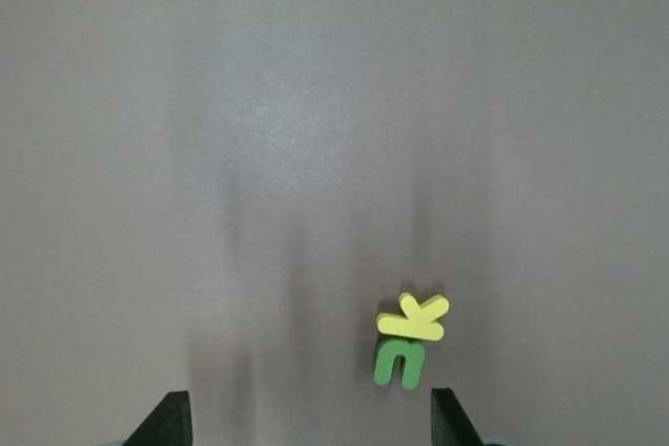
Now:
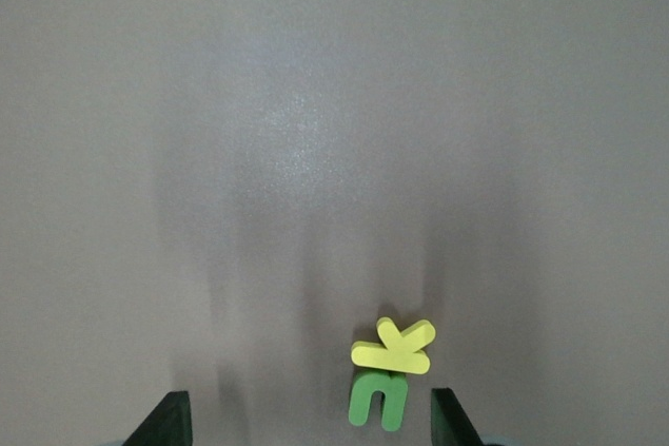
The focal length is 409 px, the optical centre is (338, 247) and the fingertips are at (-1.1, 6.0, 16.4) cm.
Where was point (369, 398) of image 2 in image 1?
[392, 361]
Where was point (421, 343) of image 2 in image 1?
[437, 314]
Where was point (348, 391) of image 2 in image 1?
[373, 356]
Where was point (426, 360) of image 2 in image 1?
[440, 328]
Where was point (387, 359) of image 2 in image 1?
[407, 327]
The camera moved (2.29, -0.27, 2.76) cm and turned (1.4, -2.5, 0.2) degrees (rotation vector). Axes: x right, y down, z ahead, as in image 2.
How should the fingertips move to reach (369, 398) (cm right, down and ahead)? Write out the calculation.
Match in image 1: (392, 361)
Lens distortion: small
Corrected for the turn = (392, 361) rotated by (-1.4, 2.5, -0.2) degrees = (411, 372)
Shift in x = 411 − 369 = 42 px
Pixels from centre = 411 − 338 = 73 px
Depth = (focal length × move right − pixels from centre × move ahead) ÷ shift = (409 × 2.29 − 73 × 2.76) ÷ 42 = (936.61 − 201.48) ÷ 42 = 735.13 ÷ 42 = 17.5 cm
Right of the camera = (x − centre x) × depth ÷ focal length = (369 − 338) × 17.5 ÷ 409 = 1.3 cm
Down from the camera = (y − centre y) × depth ÷ focal length = (398 − 247) × 17.5 ÷ 409 = 6.5 cm
Offset = (right, down, depth) − fingertips = (1.3, 6.5, 17.5) − (-1.1, 6.0, 16.4) = (2.4, 0.5, 1.1) cm
Would closing now pinch that exact spot? maybe
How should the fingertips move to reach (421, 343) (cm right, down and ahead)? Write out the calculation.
Match in image 1: (437, 314)
Lens distortion: small
Corrected for the turn = (437, 314) rotated by (-1.4, 2.5, -0.2) degrees = (457, 325)
Shift in x = 457 − 421 = 36 px
Pixels from centre = 457 − 338 = 119 px
Depth = (focal length × move right − pixels from centre × move ahead) ÷ shift = (409 × 2.29 − 119 × 2.76) ÷ 36 = (936.61 − 328.44) ÷ 36 = 608.17 ÷ 36 = 16.9 cm
Right of the camera = (x − centre x) × depth ÷ focal length = (421 − 338) × 16.9 ÷ 409 = 3.4 cm
Down from the camera = (y − centre y) × depth ÷ focal length = (343 − 247) × 16.9 ÷ 409 = 4.0 cm
Offset = (right, down, depth) − fingertips = (3.4, 4.0, 16.9) − (-1.1, 6.0, 16.4) = (4.5, -2.0, 0.5) cm
Would closing now pinch that exact spot? no
